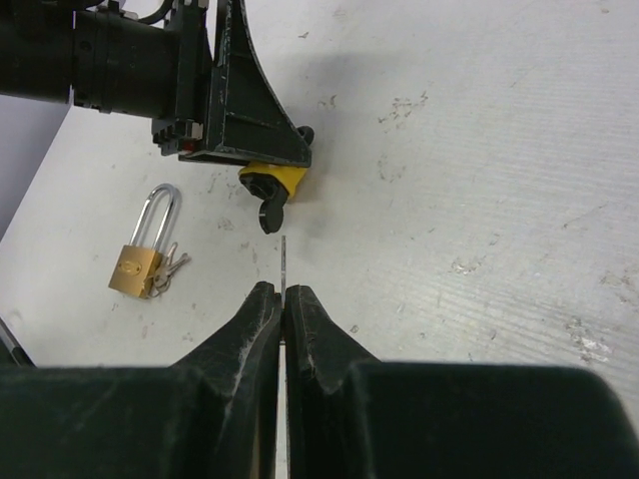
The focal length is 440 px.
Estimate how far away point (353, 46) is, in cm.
36.4
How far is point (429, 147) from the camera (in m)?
0.289
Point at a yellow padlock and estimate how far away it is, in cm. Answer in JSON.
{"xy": [139, 261], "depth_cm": 41.4}
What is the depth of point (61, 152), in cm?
64.8
